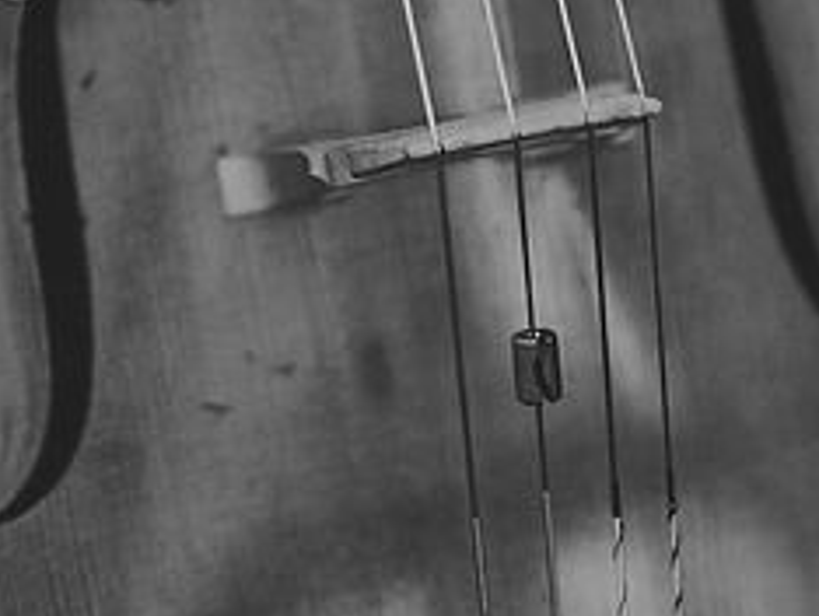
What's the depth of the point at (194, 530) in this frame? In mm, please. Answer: 696 millimetres
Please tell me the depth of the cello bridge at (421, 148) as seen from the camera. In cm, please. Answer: 70.1 centimetres
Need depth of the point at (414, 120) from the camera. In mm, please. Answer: 721 millimetres
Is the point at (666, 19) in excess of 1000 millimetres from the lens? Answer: No
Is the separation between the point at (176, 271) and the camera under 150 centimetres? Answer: Yes
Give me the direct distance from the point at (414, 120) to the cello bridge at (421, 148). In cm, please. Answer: 2.1 centimetres
